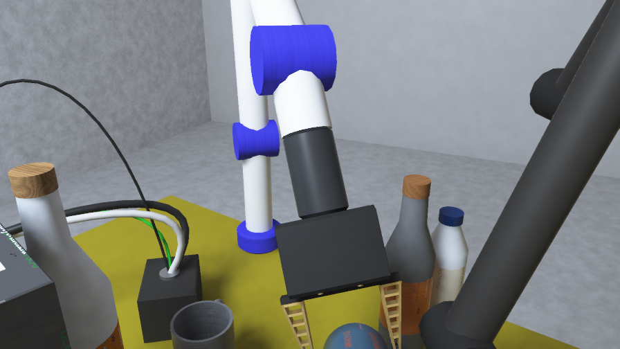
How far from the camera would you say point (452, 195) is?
2.735 metres

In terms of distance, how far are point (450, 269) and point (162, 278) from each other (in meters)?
0.374

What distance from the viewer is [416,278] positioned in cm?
51.7

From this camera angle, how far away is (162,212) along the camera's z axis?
92.7cm

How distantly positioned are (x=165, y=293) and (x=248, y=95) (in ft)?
1.028

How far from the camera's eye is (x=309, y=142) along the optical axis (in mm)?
388

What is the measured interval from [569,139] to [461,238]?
26.6cm

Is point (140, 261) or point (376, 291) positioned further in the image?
point (140, 261)

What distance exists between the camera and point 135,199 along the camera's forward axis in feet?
8.769

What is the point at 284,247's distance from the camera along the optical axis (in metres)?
0.379

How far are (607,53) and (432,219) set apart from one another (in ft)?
7.262

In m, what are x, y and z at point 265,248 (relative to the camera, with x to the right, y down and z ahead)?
(-0.077, 0.128, 0.780)

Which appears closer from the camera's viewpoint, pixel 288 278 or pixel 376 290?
pixel 288 278

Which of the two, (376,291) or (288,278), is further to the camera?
(376,291)

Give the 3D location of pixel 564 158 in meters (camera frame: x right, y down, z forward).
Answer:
(0.185, -0.011, 0.329)

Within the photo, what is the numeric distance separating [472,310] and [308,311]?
1.023 feet

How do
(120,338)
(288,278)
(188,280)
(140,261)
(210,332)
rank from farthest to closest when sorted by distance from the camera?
(140,261)
(188,280)
(210,332)
(120,338)
(288,278)

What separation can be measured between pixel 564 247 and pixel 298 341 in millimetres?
2199

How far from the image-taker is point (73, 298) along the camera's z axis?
0.357 metres

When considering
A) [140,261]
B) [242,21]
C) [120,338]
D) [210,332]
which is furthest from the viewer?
[140,261]

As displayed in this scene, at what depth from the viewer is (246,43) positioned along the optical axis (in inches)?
26.87

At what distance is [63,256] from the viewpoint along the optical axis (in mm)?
356

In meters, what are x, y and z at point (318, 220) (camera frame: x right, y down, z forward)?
(0.007, 0.038, 0.379)
